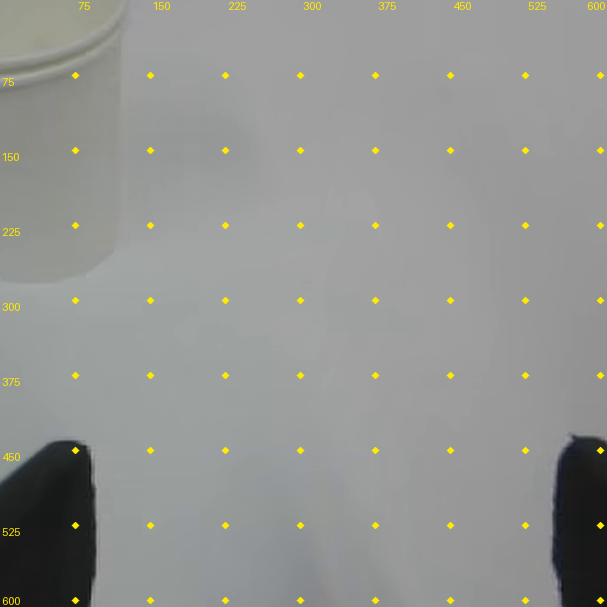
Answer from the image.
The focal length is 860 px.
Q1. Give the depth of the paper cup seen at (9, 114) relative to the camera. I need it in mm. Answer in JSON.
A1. {"answer_mm": 235}

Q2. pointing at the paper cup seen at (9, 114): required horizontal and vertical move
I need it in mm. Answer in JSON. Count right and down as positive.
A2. {"right_mm": -85, "down_mm": -29}

